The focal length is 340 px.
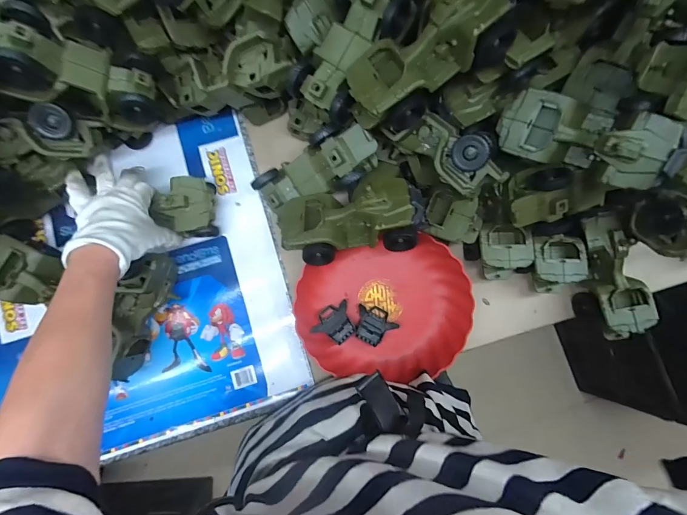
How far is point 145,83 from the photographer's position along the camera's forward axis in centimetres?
43.7

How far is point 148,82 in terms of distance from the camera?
44.1 cm

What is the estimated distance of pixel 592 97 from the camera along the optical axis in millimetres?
430

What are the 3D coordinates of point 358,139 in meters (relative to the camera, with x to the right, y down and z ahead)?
(0.019, -0.153, 0.443)

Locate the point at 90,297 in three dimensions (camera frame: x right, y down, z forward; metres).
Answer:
(-0.249, 0.040, 0.338)

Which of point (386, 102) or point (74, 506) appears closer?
point (74, 506)

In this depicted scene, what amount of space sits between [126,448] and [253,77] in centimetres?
54.7

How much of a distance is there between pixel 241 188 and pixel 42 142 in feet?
0.824

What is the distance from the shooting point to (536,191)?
0.448 metres

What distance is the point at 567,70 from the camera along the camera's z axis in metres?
0.441

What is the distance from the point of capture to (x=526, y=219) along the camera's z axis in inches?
18.18

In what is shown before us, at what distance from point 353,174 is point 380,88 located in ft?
0.356

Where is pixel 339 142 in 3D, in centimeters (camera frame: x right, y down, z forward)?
(-0.6, -15.0, 44.9)

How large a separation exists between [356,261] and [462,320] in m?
0.180

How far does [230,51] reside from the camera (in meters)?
0.427

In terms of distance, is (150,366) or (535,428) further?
(535,428)

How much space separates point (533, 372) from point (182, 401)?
129.5 centimetres

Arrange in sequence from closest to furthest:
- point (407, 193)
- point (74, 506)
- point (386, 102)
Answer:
point (74, 506) → point (386, 102) → point (407, 193)

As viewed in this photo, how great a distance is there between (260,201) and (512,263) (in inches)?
15.65

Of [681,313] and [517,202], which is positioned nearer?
[517,202]

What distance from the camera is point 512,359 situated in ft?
4.583

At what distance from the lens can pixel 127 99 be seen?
16.23 inches

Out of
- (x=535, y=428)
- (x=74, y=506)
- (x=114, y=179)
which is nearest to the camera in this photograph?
(x=74, y=506)
